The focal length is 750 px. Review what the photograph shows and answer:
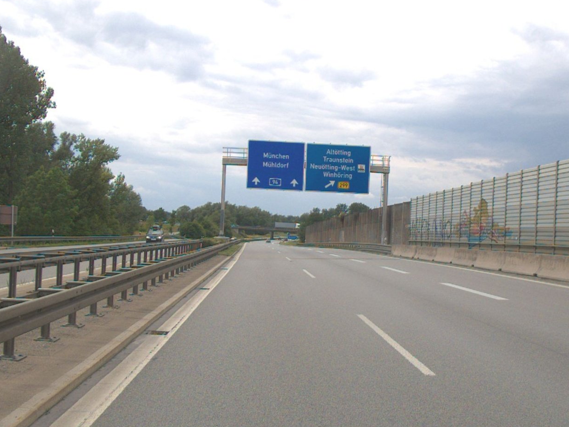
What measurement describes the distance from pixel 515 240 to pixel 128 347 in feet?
90.0

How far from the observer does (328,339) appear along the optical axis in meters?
11.0

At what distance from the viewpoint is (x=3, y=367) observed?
7576 mm

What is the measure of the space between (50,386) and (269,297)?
448 inches

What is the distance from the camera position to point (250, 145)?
68.5m

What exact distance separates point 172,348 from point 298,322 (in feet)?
11.8

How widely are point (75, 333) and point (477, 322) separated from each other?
23.4ft

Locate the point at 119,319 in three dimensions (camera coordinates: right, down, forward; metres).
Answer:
(-2.66, 1.63, 12.01)

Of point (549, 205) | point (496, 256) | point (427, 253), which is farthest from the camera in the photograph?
point (427, 253)

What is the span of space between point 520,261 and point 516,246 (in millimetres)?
4653

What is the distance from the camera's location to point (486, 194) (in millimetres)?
38893

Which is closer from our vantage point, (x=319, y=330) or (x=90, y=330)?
(x=90, y=330)

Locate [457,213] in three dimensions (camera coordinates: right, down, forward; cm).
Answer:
(1032, -2, 4435)

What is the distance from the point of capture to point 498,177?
122 ft

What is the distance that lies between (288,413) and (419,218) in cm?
4946

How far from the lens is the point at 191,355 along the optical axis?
9352 millimetres

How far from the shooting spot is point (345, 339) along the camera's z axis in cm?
1105

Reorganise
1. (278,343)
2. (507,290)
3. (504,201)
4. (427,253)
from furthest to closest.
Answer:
(427,253)
(504,201)
(507,290)
(278,343)

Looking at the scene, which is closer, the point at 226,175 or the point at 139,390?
the point at 139,390

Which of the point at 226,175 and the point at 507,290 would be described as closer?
the point at 507,290

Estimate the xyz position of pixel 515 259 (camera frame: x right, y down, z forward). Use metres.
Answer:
(9.34, 1.77, 30.20)

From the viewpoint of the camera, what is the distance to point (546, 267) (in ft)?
88.2

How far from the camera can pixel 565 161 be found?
95.3 feet
